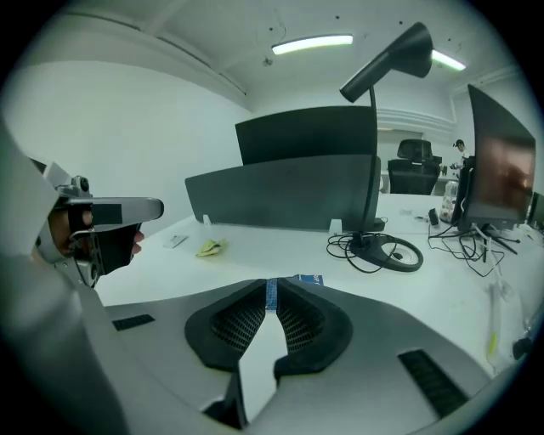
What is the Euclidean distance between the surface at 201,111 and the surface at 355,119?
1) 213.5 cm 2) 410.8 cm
1) 213.5 cm
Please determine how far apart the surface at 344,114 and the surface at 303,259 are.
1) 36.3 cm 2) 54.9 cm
2) 54.9 cm
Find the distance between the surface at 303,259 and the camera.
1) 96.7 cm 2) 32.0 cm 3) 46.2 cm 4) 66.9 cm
2) 32.0 cm
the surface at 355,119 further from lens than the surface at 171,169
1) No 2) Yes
1) No
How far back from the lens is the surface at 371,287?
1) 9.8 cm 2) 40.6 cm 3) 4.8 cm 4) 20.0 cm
4) 20.0 cm
